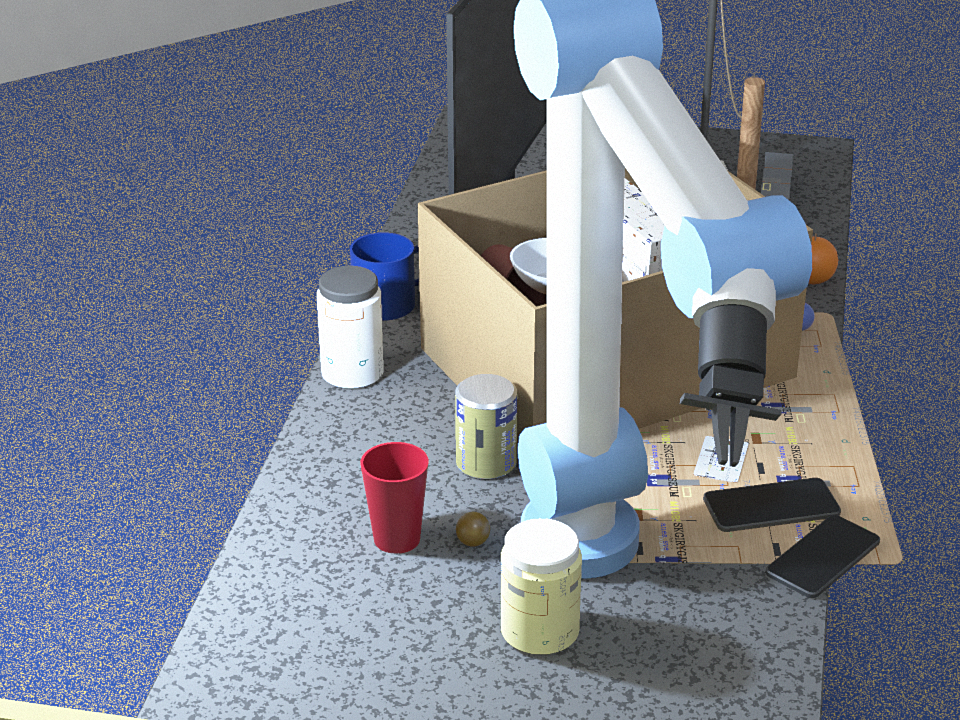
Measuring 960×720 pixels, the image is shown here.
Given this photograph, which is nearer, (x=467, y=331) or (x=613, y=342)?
(x=613, y=342)

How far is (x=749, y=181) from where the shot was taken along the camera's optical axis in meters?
2.57

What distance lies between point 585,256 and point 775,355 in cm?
56.8

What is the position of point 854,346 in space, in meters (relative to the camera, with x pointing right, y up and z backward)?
(0.744, 0.027, -3.621)

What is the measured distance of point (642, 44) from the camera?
5.748ft

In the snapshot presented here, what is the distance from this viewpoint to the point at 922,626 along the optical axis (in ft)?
9.57

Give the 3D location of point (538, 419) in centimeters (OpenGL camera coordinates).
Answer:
(7.1, -7.2, -219.9)

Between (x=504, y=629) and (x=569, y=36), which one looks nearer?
(x=569, y=36)

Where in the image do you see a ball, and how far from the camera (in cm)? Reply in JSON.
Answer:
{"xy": [473, 529], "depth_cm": 207.1}

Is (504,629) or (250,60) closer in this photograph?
(504,629)

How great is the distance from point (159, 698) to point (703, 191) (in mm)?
761

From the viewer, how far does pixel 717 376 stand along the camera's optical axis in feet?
5.62

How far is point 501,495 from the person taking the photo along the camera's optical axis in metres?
2.18

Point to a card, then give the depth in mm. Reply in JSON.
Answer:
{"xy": [711, 466], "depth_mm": 2223}

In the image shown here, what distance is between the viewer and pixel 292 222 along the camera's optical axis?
4057 millimetres

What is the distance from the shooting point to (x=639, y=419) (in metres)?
2.28

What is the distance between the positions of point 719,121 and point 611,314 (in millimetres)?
2679

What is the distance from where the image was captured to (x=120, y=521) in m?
3.15

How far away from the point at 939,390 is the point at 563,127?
6.205ft
